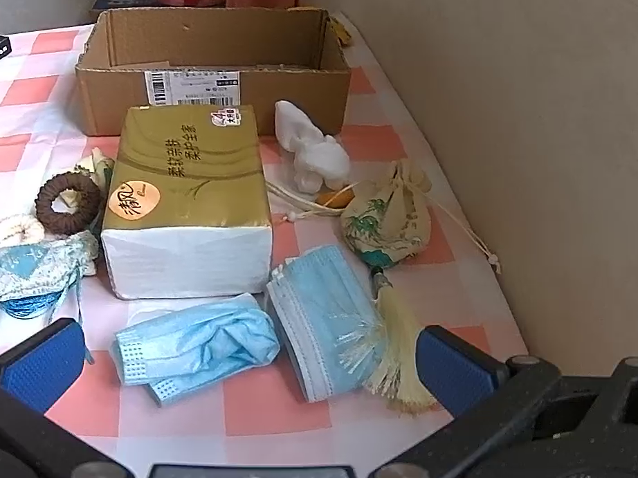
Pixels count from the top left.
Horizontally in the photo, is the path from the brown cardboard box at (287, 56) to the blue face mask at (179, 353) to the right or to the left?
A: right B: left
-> B: left
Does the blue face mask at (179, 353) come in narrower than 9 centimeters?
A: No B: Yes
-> B: Yes
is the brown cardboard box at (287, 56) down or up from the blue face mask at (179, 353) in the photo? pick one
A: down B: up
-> B: up
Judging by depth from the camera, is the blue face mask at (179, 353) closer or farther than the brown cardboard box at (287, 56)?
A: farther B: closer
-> B: closer
